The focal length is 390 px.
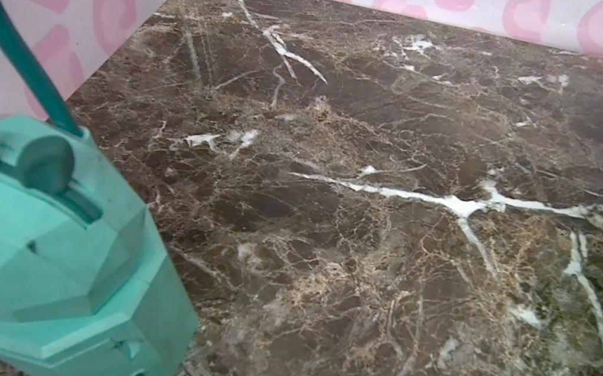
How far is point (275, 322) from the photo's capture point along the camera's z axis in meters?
0.18

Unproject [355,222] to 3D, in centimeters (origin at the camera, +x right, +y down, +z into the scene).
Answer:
(3.1, 1.8, 21.6)

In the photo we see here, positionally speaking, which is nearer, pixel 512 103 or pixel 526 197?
pixel 526 197

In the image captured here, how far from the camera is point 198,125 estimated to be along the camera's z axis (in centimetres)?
27.2

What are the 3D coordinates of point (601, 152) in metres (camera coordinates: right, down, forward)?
(0.204, -0.023, 0.248)

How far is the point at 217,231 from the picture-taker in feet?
0.70

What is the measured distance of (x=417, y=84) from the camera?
0.30 metres

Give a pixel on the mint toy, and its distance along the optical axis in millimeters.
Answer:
(43, 255), 105 millimeters

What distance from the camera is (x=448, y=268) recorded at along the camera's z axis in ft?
0.64

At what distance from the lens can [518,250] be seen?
0.20 m

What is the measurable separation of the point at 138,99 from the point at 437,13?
0.27 meters

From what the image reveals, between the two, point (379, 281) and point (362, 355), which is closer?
point (362, 355)

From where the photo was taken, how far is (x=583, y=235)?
20.4 cm

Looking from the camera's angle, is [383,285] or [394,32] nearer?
[383,285]

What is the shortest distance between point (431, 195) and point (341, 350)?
0.344 feet

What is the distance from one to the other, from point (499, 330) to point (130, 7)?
0.39 meters

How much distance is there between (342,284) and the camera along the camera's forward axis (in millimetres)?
191

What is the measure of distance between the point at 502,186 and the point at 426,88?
10.0 cm
